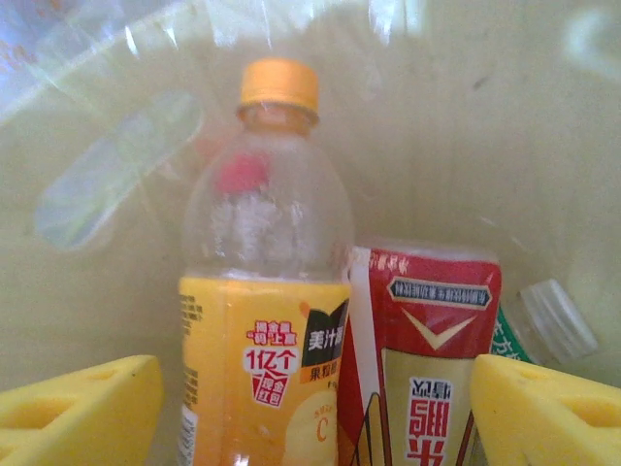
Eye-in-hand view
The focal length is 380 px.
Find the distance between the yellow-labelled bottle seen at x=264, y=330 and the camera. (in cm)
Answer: 11.3 centimeters.
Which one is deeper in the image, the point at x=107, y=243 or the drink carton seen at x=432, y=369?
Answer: The point at x=107, y=243.
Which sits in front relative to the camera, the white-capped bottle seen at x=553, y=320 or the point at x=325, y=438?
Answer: The point at x=325, y=438.
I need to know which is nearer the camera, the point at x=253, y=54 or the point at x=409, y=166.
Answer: The point at x=253, y=54.
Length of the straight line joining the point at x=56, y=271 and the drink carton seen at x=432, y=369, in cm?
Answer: 14.6 centimeters.
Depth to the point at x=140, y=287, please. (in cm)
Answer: 18.4 centimeters.
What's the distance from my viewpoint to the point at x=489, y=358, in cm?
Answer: 8.6 centimeters.
